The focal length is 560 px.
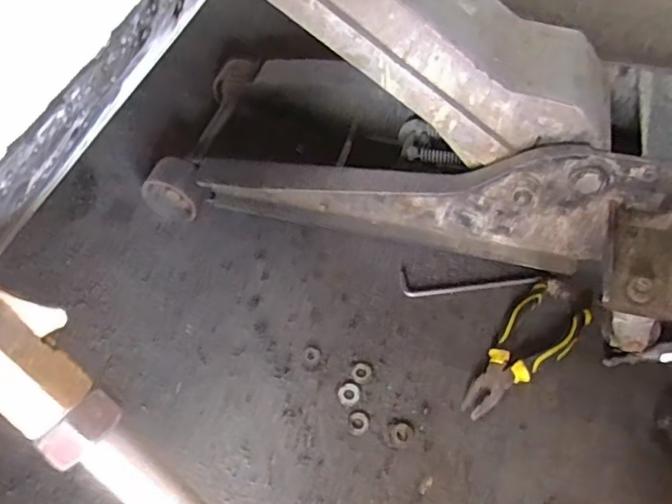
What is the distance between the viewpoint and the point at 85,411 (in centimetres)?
16.3

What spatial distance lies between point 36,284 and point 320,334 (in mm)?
378

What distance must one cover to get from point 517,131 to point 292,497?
17.52 inches

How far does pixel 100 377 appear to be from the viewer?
67.4 cm

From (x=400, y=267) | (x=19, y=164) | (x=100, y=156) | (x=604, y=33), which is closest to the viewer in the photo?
(x=19, y=164)

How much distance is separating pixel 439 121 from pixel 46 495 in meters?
0.55

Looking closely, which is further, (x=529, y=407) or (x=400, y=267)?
(x=400, y=267)

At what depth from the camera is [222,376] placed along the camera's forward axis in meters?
0.64

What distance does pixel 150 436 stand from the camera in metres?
0.62

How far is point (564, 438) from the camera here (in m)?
0.60

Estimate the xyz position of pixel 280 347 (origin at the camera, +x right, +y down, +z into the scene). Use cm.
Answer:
(-6.5, 11.1, 65.6)

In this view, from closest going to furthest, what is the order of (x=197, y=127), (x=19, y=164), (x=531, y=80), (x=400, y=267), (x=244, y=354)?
(x=19, y=164), (x=531, y=80), (x=244, y=354), (x=400, y=267), (x=197, y=127)

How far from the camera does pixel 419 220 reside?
2.368 feet

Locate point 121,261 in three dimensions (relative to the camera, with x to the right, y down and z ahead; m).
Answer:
(-0.285, 0.013, 0.753)

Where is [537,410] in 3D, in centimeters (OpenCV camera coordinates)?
(22.1, 17.4, 61.6)

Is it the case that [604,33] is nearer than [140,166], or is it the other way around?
[140,166]

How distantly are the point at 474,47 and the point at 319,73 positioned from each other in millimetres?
290

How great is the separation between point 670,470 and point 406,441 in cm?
27.4

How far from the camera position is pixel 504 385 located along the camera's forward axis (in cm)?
60.4

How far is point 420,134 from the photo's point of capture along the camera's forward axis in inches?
29.50

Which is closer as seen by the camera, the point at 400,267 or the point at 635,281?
the point at 635,281

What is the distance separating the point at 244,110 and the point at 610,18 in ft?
2.36

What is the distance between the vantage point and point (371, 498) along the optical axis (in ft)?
1.83
